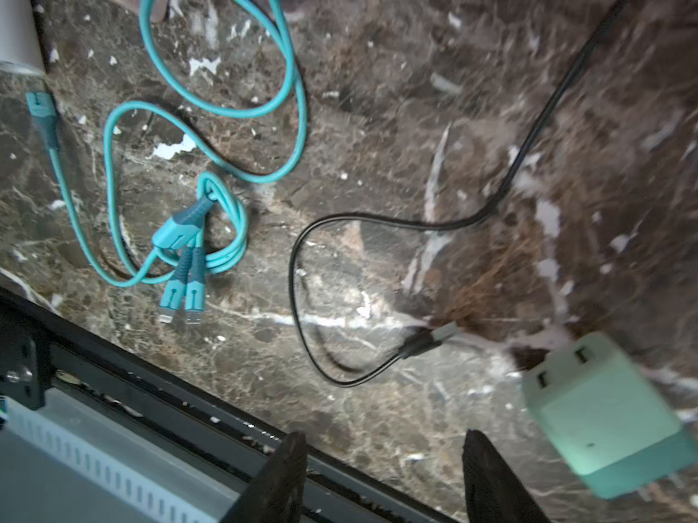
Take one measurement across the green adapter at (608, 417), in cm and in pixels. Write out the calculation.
True span: about 4.0 cm
Edges: (560, 453), (652, 385)
Apparent span = sqrt((652 - 560)^2 + (453 - 385)^2) = 114 px
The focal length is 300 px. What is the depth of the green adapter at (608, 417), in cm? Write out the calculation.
Distance = focal length * true span / apparent span = 300 * 4.0 / 114 = 10.5 cm
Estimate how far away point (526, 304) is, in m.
0.134
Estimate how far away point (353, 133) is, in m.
0.139
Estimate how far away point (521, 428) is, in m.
0.146
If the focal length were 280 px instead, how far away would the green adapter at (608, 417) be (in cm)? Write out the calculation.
Distance = focal length * true span / apparent span = 280 * 4.0 / 114 = 9.8 cm
